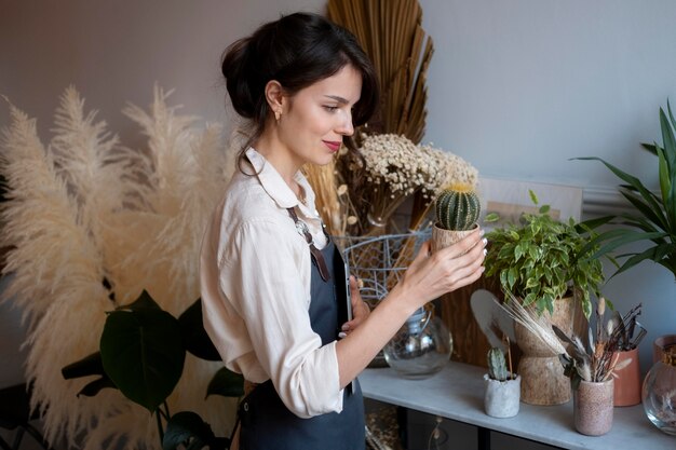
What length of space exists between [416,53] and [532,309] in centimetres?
78

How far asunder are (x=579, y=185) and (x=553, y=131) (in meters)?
0.15

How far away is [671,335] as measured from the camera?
5.65 feet

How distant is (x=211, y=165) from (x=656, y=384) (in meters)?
1.33

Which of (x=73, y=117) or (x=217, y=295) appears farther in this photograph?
(x=73, y=117)

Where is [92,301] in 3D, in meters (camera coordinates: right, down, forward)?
(-0.71, 0.22, 2.30)

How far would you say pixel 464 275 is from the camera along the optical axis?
132 centimetres

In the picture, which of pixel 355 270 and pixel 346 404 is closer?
pixel 346 404

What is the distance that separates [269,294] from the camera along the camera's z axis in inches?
49.3

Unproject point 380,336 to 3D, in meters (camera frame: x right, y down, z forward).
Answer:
(0.07, 0.18, 1.28)

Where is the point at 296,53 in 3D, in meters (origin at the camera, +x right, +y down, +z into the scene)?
(-0.07, -0.29, 1.37)

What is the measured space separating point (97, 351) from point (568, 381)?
1.30 meters

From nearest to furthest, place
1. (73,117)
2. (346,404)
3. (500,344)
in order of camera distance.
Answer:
(346,404)
(500,344)
(73,117)

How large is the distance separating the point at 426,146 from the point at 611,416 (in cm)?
79

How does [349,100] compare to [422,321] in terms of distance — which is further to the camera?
[422,321]

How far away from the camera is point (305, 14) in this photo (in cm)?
142

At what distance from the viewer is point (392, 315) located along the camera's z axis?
4.21 ft

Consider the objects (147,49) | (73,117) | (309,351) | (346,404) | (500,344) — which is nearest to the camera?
(309,351)

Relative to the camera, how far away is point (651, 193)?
174 cm

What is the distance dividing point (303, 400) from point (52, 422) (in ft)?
4.48

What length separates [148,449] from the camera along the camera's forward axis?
2361mm

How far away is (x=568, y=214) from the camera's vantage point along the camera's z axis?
188 centimetres

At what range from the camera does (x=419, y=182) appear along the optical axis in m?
1.91
